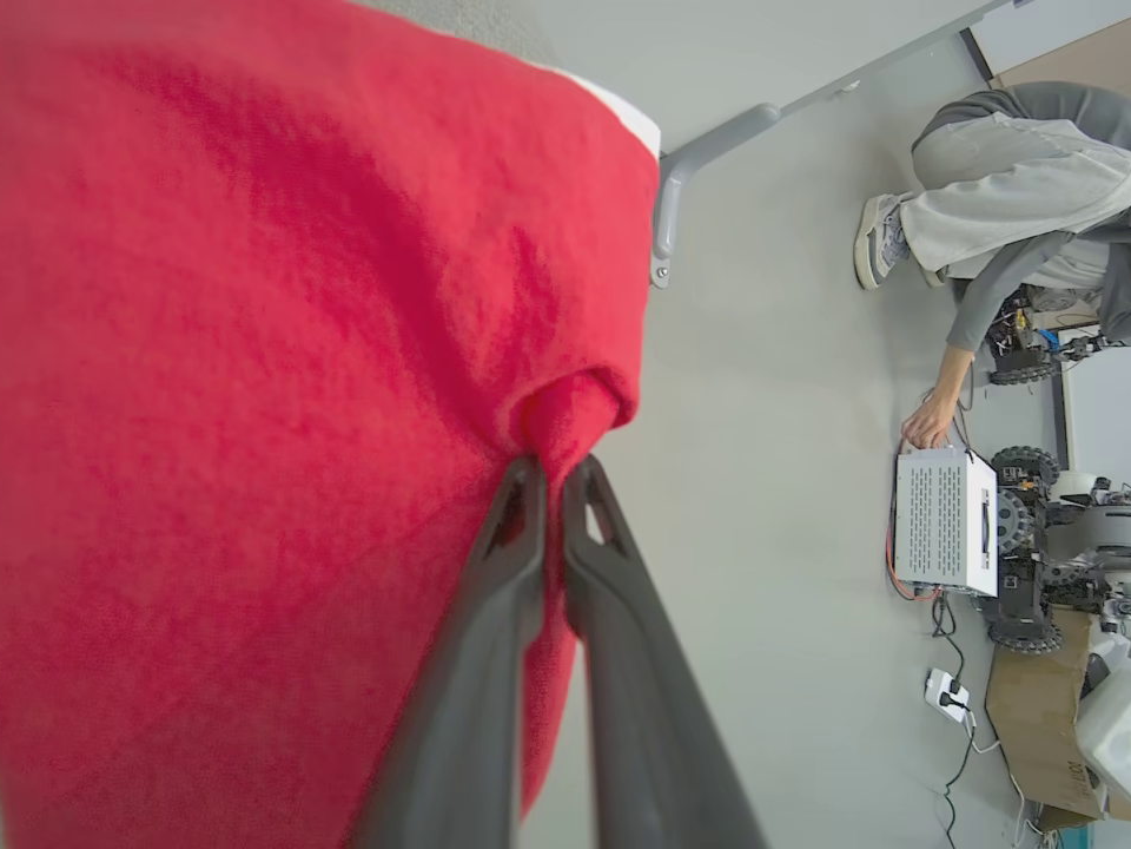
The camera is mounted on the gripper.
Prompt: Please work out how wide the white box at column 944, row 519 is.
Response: 0.26 m

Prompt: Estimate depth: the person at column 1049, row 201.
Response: 1.24 m

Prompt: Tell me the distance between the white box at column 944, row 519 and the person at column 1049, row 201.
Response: 0.75 m

